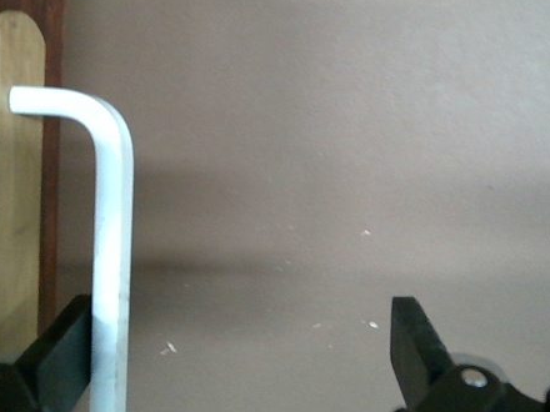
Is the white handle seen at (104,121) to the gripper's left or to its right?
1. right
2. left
2
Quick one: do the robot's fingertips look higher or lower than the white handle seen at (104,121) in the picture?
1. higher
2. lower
2
